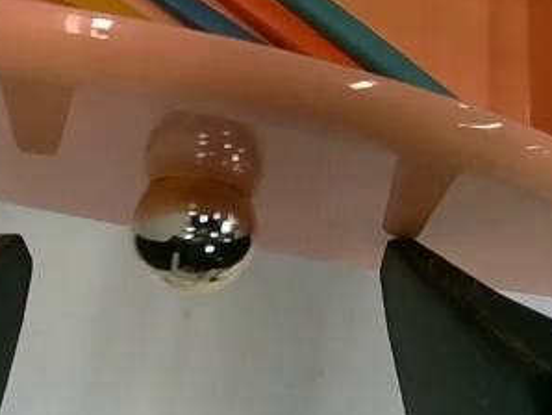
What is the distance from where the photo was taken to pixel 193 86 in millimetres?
95

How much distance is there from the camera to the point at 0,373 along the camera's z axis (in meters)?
0.134

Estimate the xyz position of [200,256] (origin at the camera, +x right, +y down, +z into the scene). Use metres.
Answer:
(-0.013, 0.008, 0.124)

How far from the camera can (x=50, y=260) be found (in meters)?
0.316

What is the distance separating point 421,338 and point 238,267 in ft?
0.110

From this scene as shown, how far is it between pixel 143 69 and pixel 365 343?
281 millimetres

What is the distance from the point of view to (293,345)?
343mm

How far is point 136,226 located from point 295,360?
8.93 inches

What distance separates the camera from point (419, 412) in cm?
12.5

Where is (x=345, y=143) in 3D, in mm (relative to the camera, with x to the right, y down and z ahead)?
(10, -9, 105)

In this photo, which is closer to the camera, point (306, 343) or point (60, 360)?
point (60, 360)

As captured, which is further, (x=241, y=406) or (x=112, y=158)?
(x=241, y=406)

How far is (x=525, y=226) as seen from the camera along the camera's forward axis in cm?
13.0

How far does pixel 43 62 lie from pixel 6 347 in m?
0.068

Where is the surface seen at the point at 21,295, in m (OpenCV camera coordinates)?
(-0.053, 0.018, 0.148)

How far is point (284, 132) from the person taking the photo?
0.104m

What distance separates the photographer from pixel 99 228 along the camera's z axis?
325mm

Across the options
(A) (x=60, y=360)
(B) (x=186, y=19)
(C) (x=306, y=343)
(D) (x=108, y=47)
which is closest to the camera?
(D) (x=108, y=47)

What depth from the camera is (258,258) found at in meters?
0.347

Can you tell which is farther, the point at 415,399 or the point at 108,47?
the point at 415,399

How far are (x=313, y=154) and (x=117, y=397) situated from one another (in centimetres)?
23.4

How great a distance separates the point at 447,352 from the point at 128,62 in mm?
63

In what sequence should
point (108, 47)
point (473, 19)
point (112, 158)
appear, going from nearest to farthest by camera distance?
1. point (108, 47)
2. point (112, 158)
3. point (473, 19)
